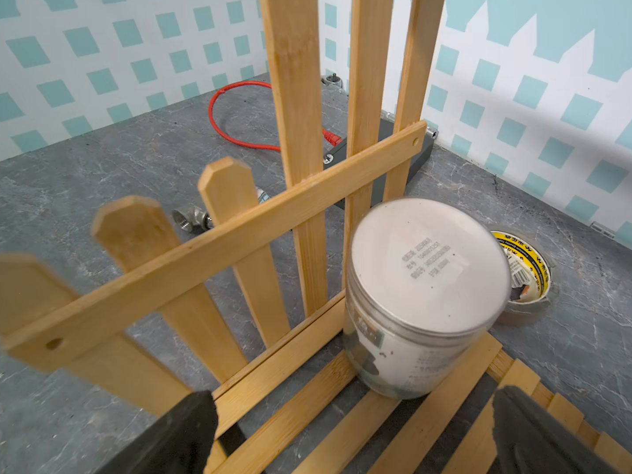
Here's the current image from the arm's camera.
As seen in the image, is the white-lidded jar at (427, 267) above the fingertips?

yes

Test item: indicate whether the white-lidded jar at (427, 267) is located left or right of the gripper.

right

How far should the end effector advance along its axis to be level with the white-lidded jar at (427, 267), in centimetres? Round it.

7 cm

